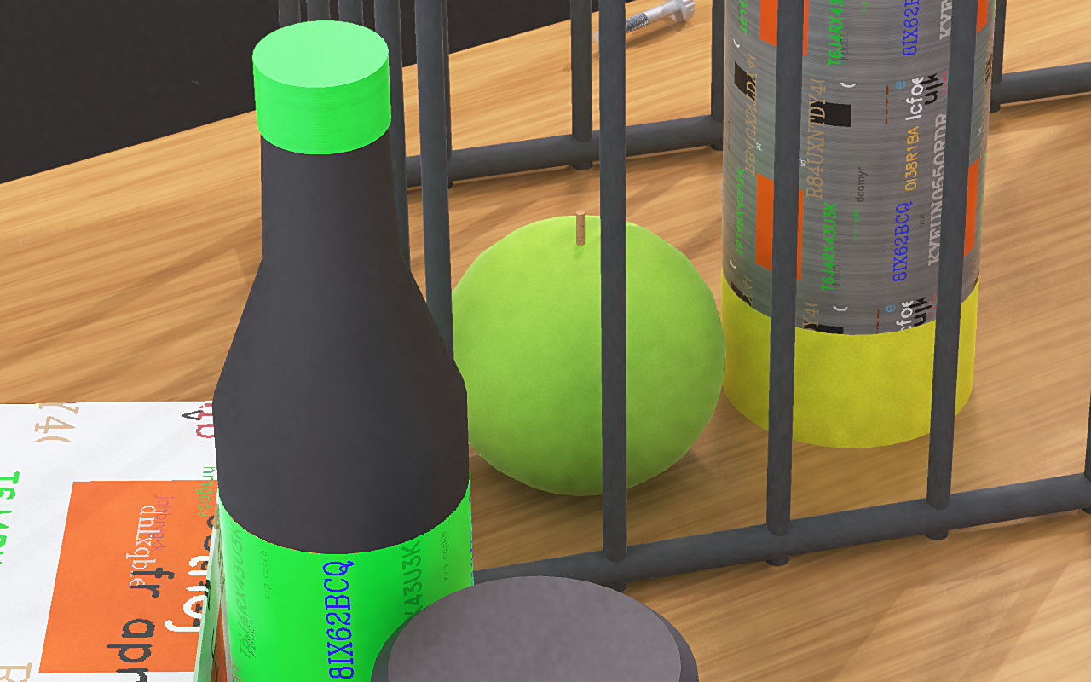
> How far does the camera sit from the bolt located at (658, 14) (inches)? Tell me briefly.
Estimated at 51.4 inches.
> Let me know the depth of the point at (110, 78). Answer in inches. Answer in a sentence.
The point at (110, 78) sits about 57.4 inches away.
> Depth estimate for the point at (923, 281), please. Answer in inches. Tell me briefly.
Approximately 42.3 inches.
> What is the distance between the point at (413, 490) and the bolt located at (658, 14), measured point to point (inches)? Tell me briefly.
~18.4 inches
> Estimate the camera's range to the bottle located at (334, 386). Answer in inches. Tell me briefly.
Estimated at 33.6 inches.
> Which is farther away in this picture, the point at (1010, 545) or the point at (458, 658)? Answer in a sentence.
It's the point at (1010, 545).
